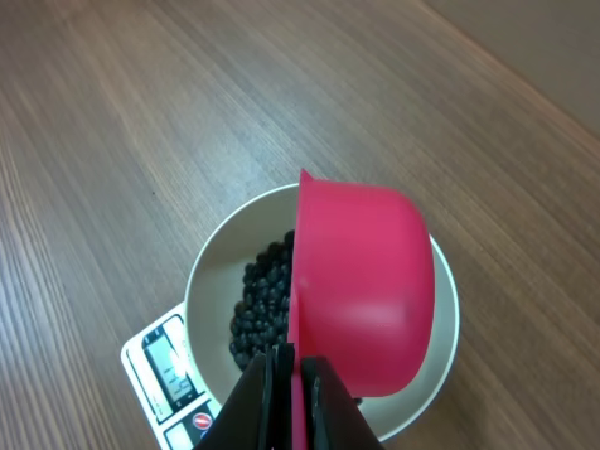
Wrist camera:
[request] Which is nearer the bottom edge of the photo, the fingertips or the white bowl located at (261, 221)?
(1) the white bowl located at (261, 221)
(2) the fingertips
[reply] (2) the fingertips
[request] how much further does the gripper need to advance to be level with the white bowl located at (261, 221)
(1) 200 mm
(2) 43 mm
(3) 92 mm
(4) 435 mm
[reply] (1) 200 mm
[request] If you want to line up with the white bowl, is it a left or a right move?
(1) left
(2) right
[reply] (1) left
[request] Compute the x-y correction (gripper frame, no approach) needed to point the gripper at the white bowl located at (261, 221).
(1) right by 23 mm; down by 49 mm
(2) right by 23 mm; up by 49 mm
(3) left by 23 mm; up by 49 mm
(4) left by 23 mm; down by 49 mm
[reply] (4) left by 23 mm; down by 49 mm
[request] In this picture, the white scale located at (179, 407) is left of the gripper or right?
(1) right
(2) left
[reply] (2) left
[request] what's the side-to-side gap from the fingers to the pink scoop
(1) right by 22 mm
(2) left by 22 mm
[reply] (1) right by 22 mm
